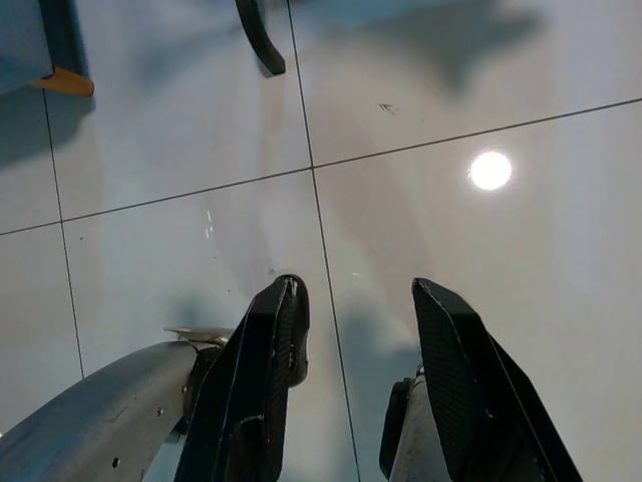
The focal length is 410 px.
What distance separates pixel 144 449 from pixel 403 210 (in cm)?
49.0

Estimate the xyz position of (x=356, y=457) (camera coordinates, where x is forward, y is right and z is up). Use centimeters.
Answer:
(65.6, 5.6, -36.5)

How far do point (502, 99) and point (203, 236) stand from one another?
21.65 inches

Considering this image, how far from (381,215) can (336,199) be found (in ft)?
0.26

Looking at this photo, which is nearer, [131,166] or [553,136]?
[553,136]

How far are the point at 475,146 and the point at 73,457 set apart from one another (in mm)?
611

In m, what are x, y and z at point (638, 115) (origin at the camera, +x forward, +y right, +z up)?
(0.566, 0.447, 0.168)

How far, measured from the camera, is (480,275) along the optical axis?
615mm

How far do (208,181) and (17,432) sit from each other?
53.1 centimetres

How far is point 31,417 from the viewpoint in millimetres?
249

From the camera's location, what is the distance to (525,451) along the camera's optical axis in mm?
67

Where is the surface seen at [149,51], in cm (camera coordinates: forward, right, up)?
(76.2, -32.9, 34.9)

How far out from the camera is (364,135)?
0.66 metres

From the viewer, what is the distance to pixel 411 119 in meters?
0.65

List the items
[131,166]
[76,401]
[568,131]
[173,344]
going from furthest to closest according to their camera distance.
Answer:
[131,166] → [568,131] → [173,344] → [76,401]

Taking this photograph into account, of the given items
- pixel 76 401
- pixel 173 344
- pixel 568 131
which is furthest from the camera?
pixel 568 131

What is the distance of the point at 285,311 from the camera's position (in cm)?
9.5

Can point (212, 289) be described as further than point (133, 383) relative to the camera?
Yes

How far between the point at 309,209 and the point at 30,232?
619 millimetres

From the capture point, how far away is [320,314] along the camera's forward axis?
0.67m

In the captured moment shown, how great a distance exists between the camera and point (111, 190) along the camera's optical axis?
0.78 metres

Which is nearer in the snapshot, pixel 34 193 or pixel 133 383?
pixel 133 383

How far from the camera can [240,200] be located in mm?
710
